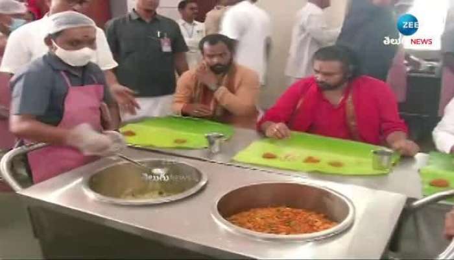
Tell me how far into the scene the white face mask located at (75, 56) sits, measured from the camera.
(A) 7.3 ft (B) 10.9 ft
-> (B) 10.9 ft
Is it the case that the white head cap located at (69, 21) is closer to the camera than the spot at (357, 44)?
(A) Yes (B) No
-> (A) Yes
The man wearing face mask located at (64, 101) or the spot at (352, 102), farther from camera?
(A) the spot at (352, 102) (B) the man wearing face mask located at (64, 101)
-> (A) the spot at (352, 102)
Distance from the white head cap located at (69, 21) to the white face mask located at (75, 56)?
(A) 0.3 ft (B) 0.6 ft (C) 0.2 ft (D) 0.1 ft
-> (B) 0.6 ft
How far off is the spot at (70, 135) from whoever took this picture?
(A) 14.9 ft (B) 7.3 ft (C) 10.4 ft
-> (C) 10.4 ft
